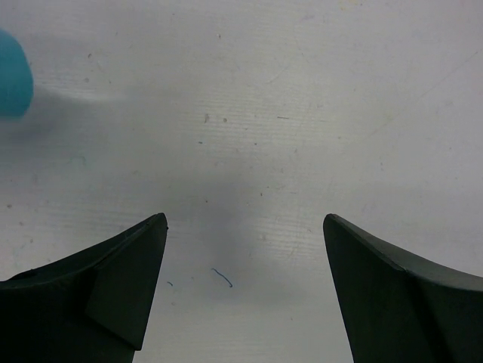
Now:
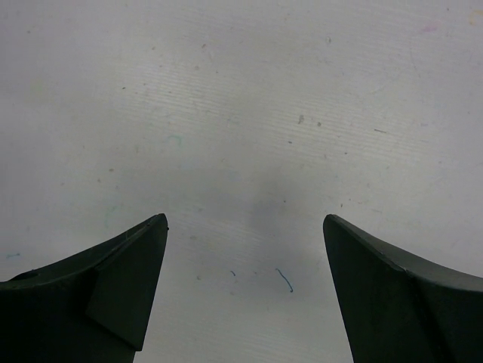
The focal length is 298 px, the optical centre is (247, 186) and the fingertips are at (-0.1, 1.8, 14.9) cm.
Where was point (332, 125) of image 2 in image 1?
[237, 119]
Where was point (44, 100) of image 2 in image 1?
out of view
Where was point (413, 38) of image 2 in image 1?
[296, 26]
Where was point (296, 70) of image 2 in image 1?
[193, 70]
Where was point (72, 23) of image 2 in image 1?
out of view
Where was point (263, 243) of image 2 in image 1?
[193, 246]
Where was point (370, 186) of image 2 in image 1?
[284, 171]
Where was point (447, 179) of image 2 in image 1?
[348, 152]
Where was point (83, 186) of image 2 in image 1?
out of view
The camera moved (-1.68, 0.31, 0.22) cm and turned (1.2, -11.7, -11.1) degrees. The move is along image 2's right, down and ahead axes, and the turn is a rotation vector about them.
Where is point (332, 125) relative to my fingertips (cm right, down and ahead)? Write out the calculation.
In image 1: (237, 119)
Lens distortion: small
With the camera's turn undone = (237, 119) rotated by (-1.2, 11.7, 11.1) degrees = (311, 130)
Shift in x = 311 - 332 = -21 px
Pixels from centre = 311 - 247 = 64 px
Depth = (focal length * move right - pixels from centre * move ahead) / shift = (298 * (-1.68) - 64 * 0.22) / (-21) = (-500.64 - 14.08) / (-21) = -514.72 / (-21) = 24.5 cm
Right of the camera = (x - centre x) * depth / focal length = (332 - 247) * 24.5 / 298 = 7.0 cm
Down from the camera = (y - centre y) * depth / focal length = (125 - 186) * 24.5 / 298 = -5.0 cm
Offset = (right, down, depth) - fingertips = (7.0, -5.0, 24.5) - (-0.1, 1.8, 14.9) = (7.1, -6.8, 9.6) cm
Between the fingers? no
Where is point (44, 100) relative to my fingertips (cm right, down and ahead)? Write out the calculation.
In image 1: out of view, so can't triangulate
Depth by eye: about 26.8 cm
Right of the camera: about -18.6 cm
Down from the camera: about -7.8 cm
Offset = (right, down, depth) - fingertips = (-18.6, -7.8, 26.8) - (-0.1, 1.8, 14.9) = (-18.5, -9.6, 11.9) cm
Between the fingers? no
